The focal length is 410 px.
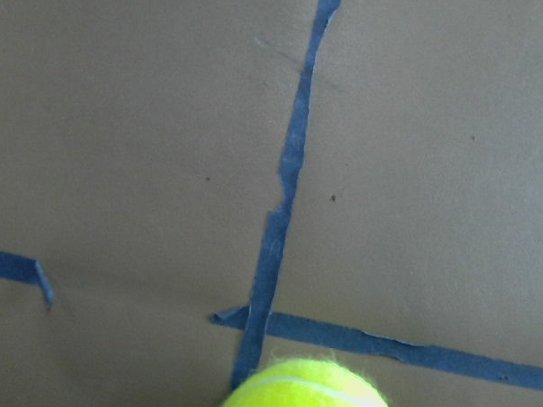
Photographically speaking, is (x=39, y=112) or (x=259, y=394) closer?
(x=259, y=394)

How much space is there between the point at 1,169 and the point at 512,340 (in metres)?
0.231

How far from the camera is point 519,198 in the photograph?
0.194m

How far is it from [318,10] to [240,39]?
4.0 centimetres

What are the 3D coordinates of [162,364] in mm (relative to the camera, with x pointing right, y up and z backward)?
(-44, -65, -166)

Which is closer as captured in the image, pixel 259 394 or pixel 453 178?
pixel 259 394

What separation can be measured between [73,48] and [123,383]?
14.0cm

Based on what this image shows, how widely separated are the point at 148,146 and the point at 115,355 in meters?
0.086

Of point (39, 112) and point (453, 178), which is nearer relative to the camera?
point (39, 112)

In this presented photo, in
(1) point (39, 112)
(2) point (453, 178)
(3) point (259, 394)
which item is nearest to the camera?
(3) point (259, 394)

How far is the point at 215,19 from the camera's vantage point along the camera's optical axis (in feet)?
0.605

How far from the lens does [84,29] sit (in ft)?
0.579

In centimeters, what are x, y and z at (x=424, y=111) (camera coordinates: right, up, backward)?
(7.1, 4.3, -19.3)

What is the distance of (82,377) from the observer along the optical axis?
162mm

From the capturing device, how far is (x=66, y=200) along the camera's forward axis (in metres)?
0.168

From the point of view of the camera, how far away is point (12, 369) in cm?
15.9

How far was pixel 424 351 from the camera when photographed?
0.181 metres

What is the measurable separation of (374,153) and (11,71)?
0.159 metres

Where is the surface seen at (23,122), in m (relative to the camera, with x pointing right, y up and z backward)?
(-0.102, 0.033, -0.169)

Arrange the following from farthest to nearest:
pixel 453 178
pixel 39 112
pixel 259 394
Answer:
1. pixel 453 178
2. pixel 39 112
3. pixel 259 394

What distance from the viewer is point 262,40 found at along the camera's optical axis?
18.6 centimetres

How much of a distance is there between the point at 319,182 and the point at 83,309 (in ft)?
0.364

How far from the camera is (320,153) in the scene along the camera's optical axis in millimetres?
184
